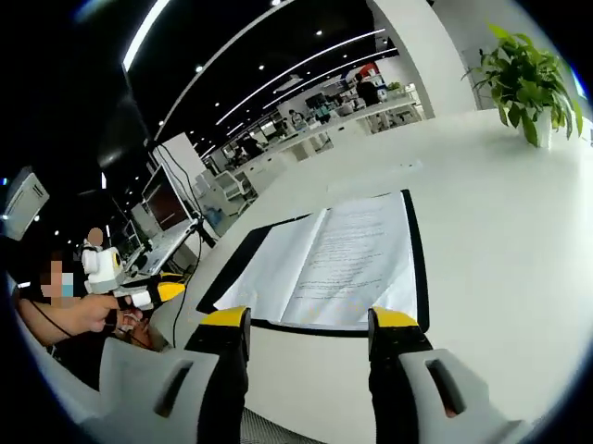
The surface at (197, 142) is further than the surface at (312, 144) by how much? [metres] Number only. 1.25
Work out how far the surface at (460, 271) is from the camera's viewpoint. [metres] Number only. 0.19
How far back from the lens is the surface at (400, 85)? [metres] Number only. 3.67
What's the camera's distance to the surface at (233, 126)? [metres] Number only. 5.00
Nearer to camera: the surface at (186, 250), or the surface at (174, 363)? surface at (174, 363)
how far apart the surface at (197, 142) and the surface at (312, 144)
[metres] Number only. 3.58
